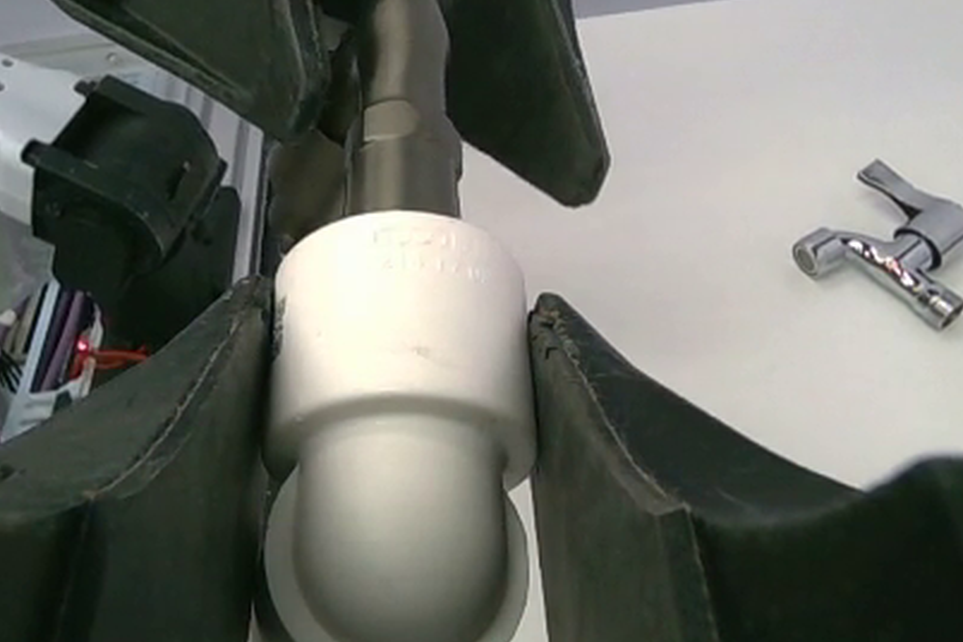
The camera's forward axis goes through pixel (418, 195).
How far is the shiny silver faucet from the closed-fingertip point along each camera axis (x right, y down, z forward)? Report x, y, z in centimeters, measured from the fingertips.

(27.3, 0.1, 33.5)

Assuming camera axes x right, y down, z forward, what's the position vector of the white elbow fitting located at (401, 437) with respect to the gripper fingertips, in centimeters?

(0.1, 1.2, -3.5)

